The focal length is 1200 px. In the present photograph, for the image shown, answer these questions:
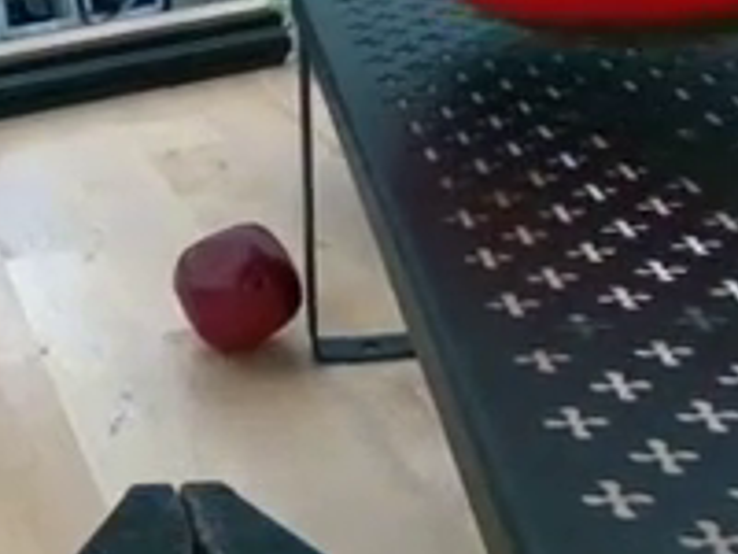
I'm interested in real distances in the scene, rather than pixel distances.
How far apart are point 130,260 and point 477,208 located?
0.329 metres

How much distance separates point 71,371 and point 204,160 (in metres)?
0.218

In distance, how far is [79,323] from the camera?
0.473m

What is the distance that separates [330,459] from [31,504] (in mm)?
97

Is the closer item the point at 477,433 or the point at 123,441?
the point at 477,433

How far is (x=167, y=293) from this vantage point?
496 mm

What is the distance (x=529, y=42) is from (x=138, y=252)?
10.53 inches

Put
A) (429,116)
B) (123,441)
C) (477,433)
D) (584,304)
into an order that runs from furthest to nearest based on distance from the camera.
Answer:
(123,441), (429,116), (584,304), (477,433)

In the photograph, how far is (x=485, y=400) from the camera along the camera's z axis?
16.6 cm

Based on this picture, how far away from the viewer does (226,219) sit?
567 millimetres

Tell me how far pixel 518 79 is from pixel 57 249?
0.310 metres

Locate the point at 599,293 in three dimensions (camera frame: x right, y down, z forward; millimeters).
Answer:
(33, 3, 194)

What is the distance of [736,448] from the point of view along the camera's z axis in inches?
6.14

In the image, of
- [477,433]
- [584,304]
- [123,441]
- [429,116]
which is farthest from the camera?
[123,441]

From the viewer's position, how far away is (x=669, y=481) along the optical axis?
0.150 m

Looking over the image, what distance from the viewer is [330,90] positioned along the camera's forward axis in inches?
11.89

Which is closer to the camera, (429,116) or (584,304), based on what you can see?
(584,304)

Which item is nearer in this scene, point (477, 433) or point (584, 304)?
point (477, 433)

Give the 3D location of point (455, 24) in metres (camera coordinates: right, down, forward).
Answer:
(0.020, -0.066, 0.331)

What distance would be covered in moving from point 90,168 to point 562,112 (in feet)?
1.358

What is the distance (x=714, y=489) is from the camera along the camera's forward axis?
0.489ft

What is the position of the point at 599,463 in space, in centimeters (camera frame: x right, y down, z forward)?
(2.6, 2.3, 15.3)

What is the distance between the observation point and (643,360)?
0.175 meters
